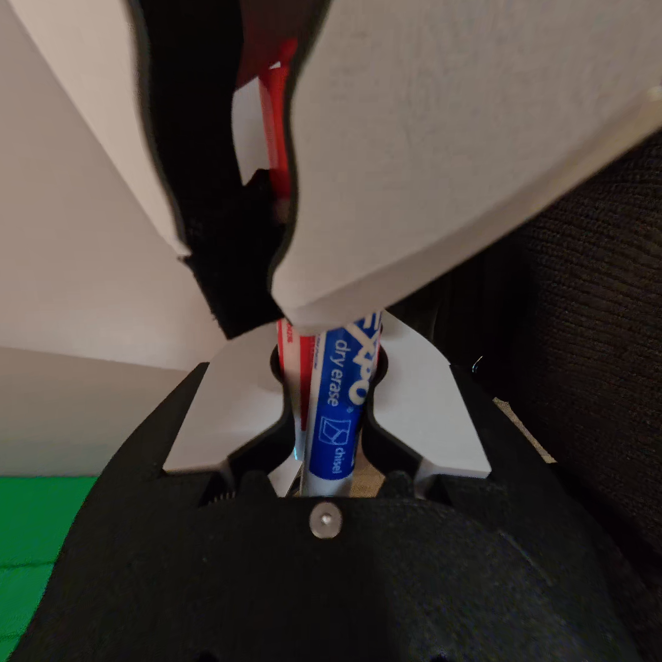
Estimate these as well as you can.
Prompt: Is pixel (10, 326) farther from the camera than the red label @ (299, 361), or is it the other way around?
Response: Pixel (10, 326)

Prompt: What depth does the camera see pixel (63, 339) at (millimetres)?
Response: Approximately 135 mm

Prompt: which is deeper the blue label @ (337, 412) or pixel (66, 453)
Response: Pixel (66, 453)

Prompt: Checking: how far is pixel (442, 628) from my camera right now (millimetres)?
Response: Approximately 39 mm

Prompt: whether pixel (263, 361) is farther from the viewer than pixel (75, 270)
Response: No

Prompt: From this vantage point, how far off is pixel (84, 143) (millimetres)?
Response: Approximately 106 mm

Prompt: what is distance between the red label @ (299, 361) and the blue label @ (337, 412)
Use millimetres.
Response: Approximately 19 mm

